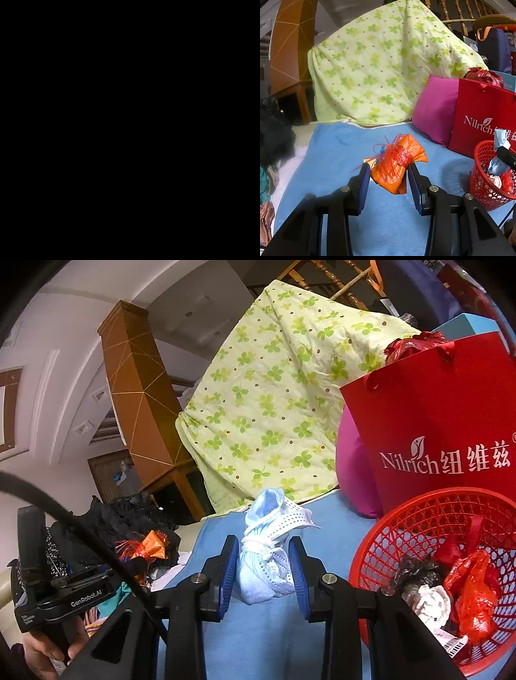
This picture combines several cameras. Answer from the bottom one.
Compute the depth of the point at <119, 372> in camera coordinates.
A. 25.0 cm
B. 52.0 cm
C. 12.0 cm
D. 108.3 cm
D
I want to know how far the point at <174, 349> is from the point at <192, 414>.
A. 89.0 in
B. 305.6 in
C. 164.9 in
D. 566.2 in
A
